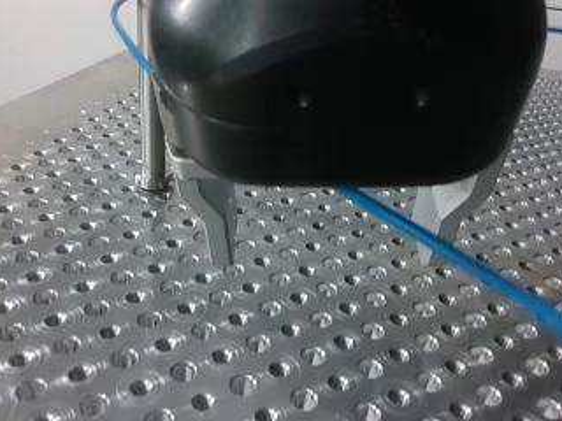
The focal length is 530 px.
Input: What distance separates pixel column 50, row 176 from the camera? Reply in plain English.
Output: The camera sees pixel column 50, row 176 at a depth of 28.4 cm.
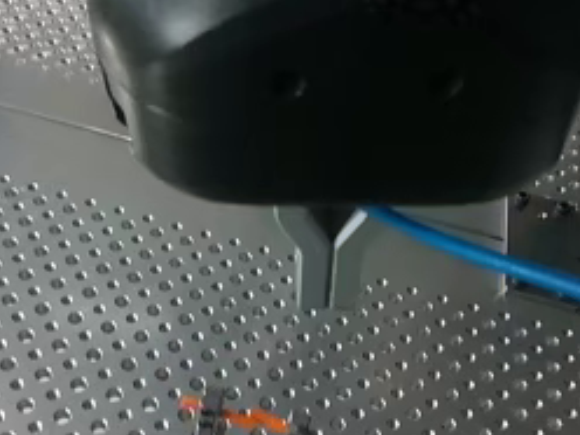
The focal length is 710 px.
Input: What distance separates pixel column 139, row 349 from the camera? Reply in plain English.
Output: The camera sees pixel column 139, row 349 at a depth of 39.6 cm.
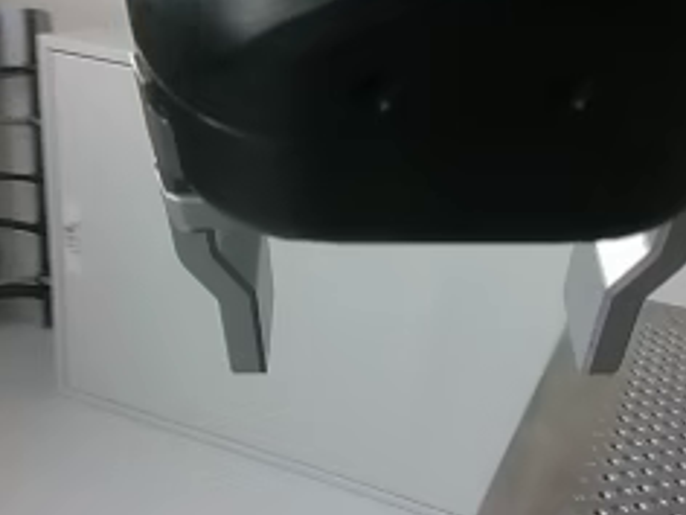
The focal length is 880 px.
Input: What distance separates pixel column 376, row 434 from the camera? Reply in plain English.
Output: The camera sees pixel column 376, row 434 at a depth of 154.4 cm.
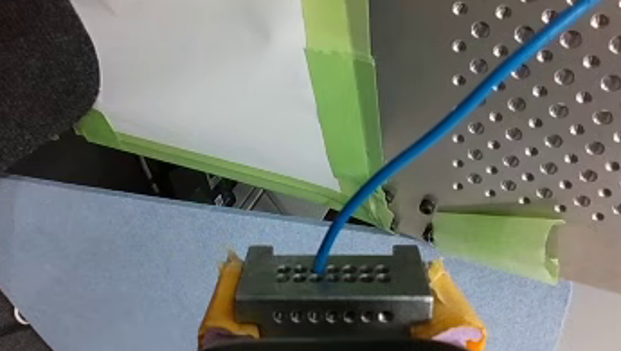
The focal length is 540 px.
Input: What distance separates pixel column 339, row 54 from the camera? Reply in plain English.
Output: The camera sees pixel column 339, row 54 at a depth of 31.1 cm.
